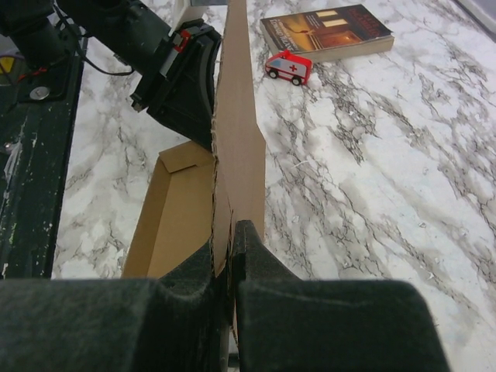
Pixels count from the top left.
Which half of the photo should I crop off to remove the dark book, right or left?
Right

Is the dark book closer to the right or left edge of the photo?
Right

